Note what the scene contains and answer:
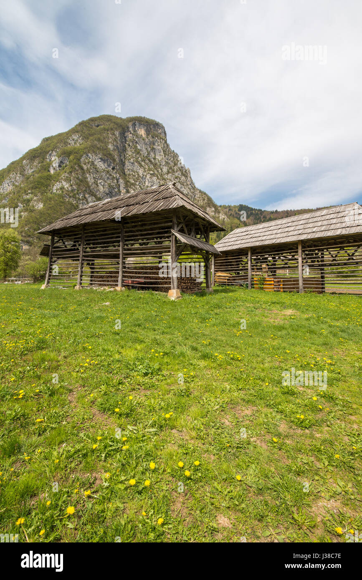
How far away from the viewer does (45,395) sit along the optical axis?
3.33 meters

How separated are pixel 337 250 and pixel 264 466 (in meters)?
16.1

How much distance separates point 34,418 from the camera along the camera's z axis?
291cm

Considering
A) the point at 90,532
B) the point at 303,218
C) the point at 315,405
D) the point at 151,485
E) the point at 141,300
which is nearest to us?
the point at 90,532

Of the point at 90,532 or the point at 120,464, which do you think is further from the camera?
the point at 120,464

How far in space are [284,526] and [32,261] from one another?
2696 inches

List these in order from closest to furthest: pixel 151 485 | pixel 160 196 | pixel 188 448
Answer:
pixel 151 485 < pixel 188 448 < pixel 160 196

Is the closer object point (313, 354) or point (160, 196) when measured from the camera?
point (313, 354)

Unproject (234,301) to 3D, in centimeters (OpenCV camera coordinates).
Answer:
(275, 57, 1141)

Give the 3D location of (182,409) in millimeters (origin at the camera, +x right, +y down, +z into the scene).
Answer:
(24, 1744, 3193)

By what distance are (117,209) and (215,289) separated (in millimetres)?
8764

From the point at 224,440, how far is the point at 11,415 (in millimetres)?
2739

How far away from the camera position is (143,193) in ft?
46.2

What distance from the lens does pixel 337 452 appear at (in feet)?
8.55

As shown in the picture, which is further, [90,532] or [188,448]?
[188,448]

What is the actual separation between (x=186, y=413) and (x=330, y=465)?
1.74 m

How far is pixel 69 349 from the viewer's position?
4.73 metres

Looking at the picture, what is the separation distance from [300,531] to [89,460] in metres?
2.05

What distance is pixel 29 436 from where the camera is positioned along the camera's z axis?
104 inches

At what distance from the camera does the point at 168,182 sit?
1355 centimetres

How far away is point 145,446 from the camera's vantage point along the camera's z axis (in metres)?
2.56

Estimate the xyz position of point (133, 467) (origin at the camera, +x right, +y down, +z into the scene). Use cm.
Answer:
(-50, 187, 231)
